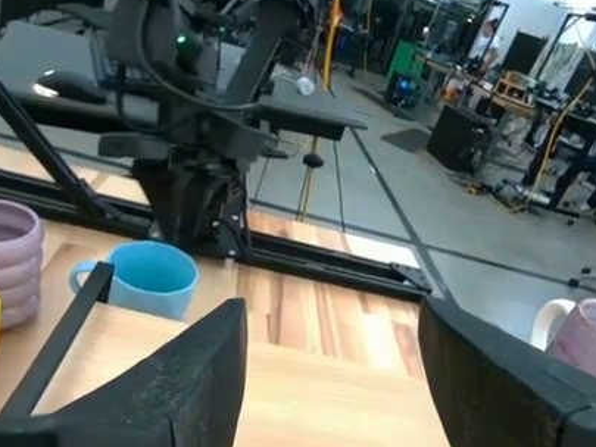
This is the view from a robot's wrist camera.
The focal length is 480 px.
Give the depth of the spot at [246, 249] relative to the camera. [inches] I'd estimate 27.3 in.
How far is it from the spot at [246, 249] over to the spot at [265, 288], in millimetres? Around 69 mm, point to point.
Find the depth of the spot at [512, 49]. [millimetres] About 5099 mm.
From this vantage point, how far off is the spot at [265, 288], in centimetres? It's 66.1 cm away.
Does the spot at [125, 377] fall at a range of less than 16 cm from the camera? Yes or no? yes
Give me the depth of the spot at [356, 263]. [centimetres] Its depth is about 77.2 cm.
